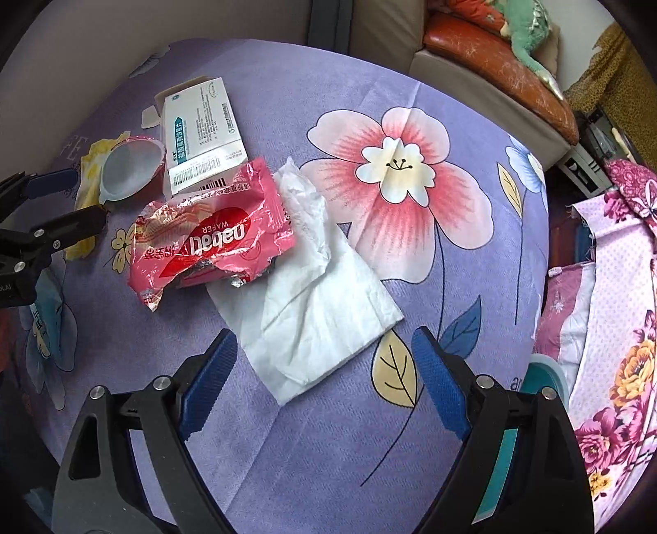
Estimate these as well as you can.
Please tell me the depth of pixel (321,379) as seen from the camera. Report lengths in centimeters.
13.2 cm, roughly.
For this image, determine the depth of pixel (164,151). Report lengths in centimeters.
It's about 15.3 cm away.
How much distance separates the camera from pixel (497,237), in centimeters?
Maybe 16.9 cm.
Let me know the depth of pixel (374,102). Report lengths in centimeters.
20.1 cm, roughly.
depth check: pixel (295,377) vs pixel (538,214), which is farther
Pixel (538,214).
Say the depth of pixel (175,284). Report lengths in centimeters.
12.6 cm.
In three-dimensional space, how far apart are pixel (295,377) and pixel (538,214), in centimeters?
Just about 26.0 cm.
